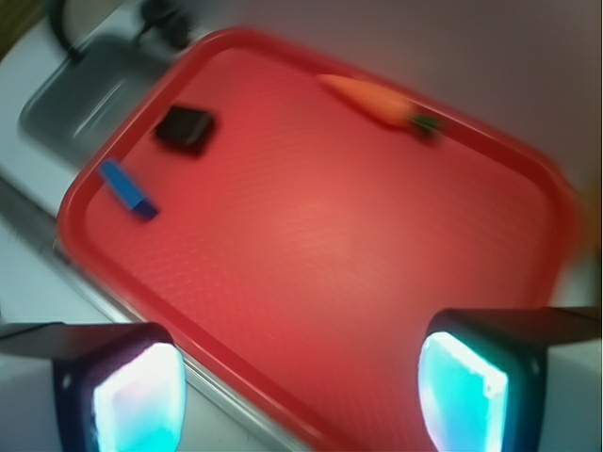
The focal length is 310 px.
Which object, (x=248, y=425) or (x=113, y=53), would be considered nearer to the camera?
(x=248, y=425)

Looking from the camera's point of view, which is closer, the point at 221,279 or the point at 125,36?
the point at 221,279

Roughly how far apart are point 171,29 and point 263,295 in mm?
346

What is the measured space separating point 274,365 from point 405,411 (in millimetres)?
108

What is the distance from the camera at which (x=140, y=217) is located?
0.977ft

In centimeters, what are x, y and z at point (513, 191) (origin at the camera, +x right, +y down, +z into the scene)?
(20.9, -3.6, 27.5)

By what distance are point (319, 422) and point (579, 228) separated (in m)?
0.285

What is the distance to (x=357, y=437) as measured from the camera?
23.0 centimetres

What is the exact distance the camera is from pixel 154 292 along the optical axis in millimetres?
275

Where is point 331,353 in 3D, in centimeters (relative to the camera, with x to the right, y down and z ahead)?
(3.6, 9.9, 24.9)

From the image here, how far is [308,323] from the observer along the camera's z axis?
0.257 m

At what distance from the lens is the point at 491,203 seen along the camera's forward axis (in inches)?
10.76

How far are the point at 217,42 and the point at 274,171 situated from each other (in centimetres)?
18.2

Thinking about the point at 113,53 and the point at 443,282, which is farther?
the point at 113,53

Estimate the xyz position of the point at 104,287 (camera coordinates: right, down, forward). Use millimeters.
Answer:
(-167, 52, 278)

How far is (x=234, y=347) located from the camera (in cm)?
25.7

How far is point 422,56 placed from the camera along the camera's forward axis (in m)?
0.279

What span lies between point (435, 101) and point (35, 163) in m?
0.439

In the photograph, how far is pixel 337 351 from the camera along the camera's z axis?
0.249 meters

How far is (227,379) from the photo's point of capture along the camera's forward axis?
245 mm

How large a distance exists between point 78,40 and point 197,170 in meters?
0.286
